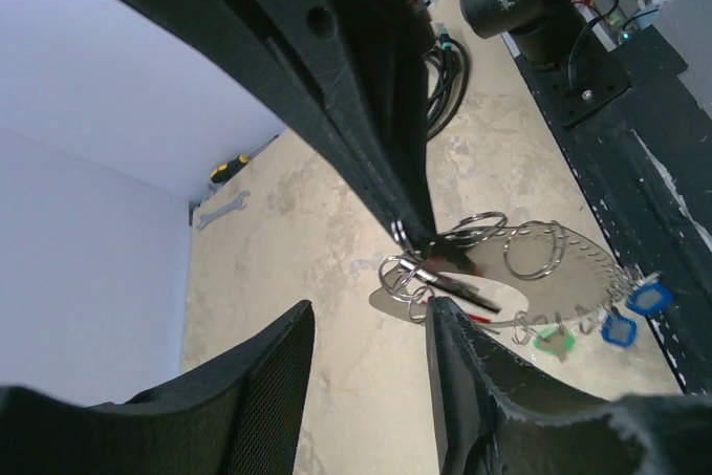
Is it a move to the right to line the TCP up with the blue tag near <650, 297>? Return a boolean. true
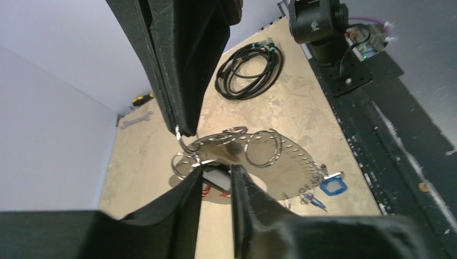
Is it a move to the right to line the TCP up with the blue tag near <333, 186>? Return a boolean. true
